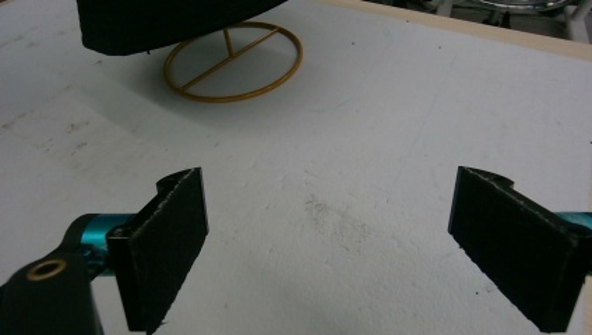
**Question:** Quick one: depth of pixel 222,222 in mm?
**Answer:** Close to 212mm.

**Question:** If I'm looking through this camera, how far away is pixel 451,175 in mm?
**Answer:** I'd estimate 224mm.

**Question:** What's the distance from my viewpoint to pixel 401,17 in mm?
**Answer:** 378mm, roughly.

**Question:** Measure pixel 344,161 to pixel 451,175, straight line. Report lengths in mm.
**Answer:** About 79mm.

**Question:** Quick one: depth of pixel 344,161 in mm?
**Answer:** The depth is 239mm.

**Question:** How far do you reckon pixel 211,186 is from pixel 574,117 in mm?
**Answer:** My estimate is 302mm.

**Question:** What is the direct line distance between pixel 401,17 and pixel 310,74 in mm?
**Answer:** I get 162mm.

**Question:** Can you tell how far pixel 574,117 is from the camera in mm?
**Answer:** The camera is 251mm from pixel 574,117.

